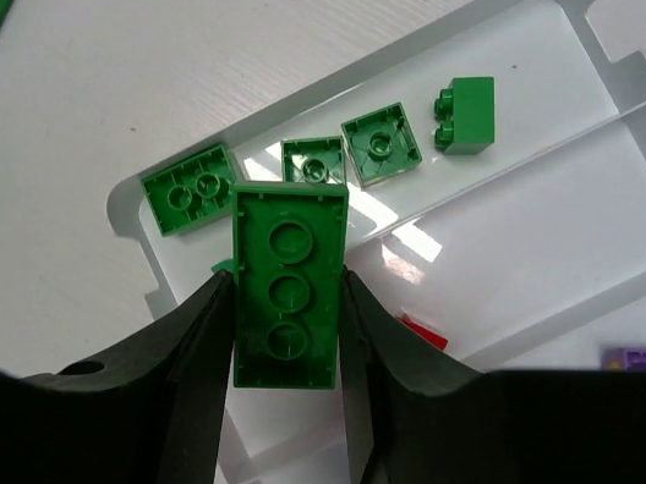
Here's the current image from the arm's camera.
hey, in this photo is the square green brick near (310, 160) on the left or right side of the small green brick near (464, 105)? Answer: left
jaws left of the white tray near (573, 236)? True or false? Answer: true
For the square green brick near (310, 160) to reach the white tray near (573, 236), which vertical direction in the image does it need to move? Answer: down
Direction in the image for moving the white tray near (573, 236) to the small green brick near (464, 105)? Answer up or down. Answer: up
